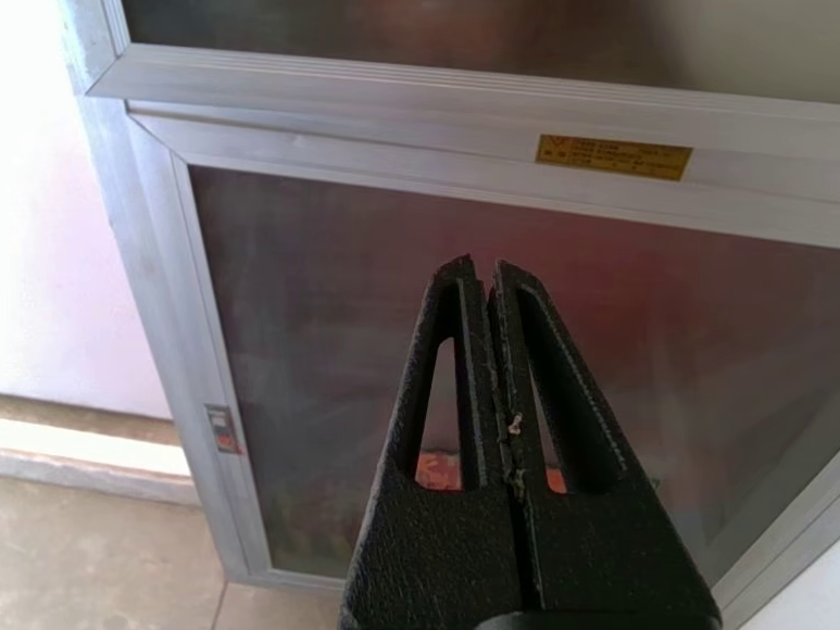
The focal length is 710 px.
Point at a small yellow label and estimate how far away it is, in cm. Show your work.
Position in the image: (613, 158)
Opposite edges: (537, 151), (688, 164)
Apparent size = √((688 - 537)² + (164 - 151)²) = 152 px
Actual size ≈ 8.9 cm
Depth = focal length · actual size / apparent size = 710 · 8.9 / 152 = 41.6 cm
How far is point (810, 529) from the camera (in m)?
0.675
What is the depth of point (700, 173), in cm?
42.2
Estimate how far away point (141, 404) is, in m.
1.099
